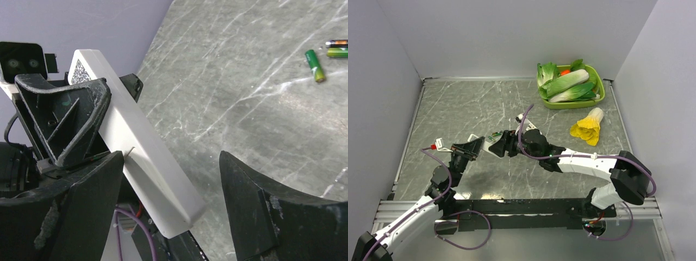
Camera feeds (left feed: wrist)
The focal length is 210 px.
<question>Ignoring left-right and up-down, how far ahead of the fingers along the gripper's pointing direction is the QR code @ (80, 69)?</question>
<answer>0.055 meters.</answer>
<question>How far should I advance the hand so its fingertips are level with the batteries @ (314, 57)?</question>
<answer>0.152 meters.</answer>
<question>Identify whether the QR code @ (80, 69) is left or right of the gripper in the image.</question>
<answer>Left.</answer>
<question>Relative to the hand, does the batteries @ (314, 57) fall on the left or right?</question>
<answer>Right.</answer>
